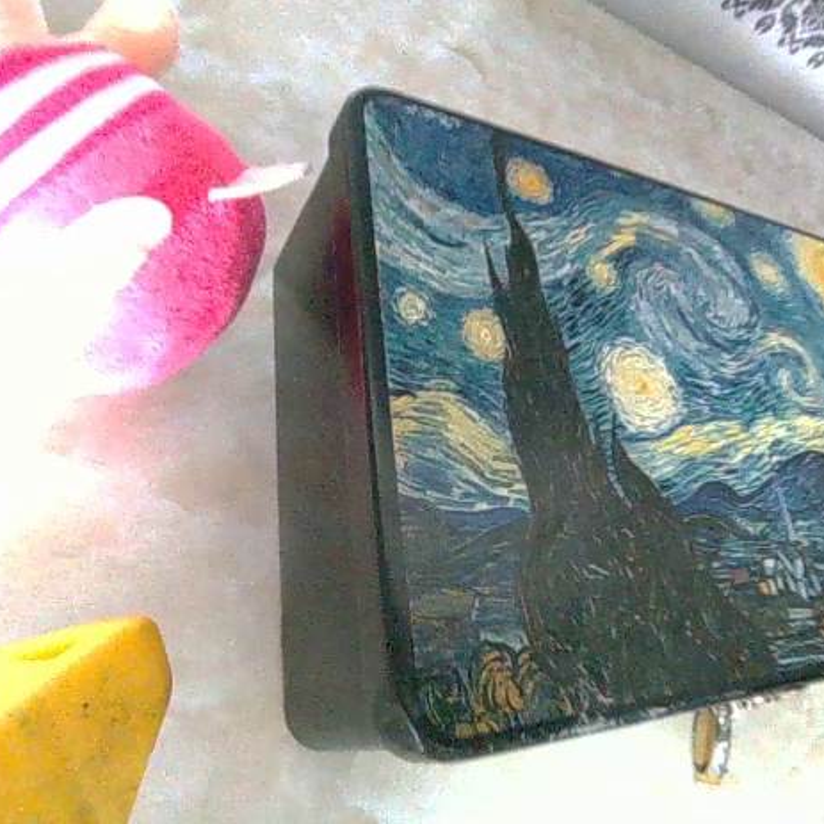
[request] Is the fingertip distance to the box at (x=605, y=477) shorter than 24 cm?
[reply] Yep.
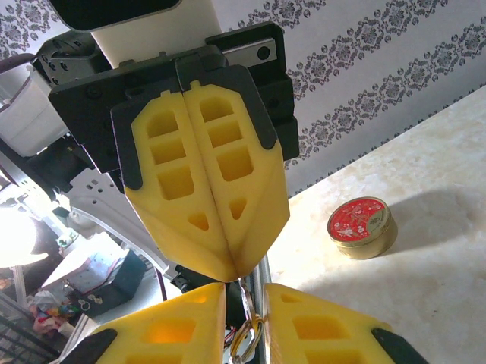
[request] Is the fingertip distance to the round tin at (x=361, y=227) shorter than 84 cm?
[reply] Yep.
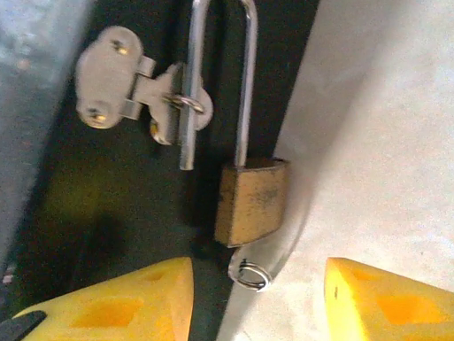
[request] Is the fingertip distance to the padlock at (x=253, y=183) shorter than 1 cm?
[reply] Nope.
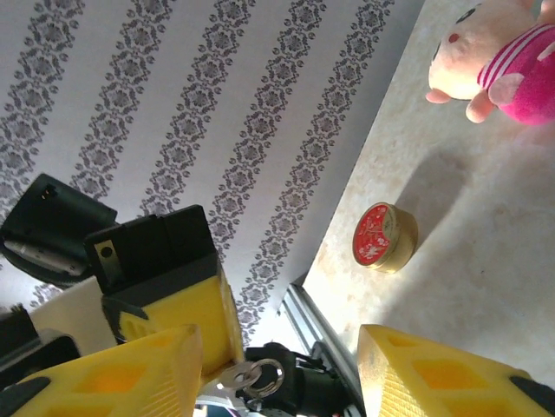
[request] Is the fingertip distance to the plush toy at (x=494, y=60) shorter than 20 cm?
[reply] Nope.
